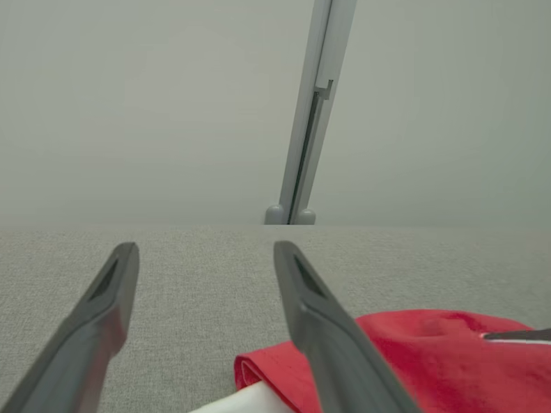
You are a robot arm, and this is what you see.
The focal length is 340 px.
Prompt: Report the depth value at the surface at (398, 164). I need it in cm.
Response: I'd say 78.0 cm.

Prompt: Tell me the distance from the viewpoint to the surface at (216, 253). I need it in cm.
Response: The depth is 35.6 cm.

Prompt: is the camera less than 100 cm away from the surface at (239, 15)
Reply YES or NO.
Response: YES

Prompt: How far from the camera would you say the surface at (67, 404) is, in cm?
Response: The depth is 5.3 cm.

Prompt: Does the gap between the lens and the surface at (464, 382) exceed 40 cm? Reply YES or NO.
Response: NO

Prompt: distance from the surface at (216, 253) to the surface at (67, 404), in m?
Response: Roughly 0.304 m in a straight line.

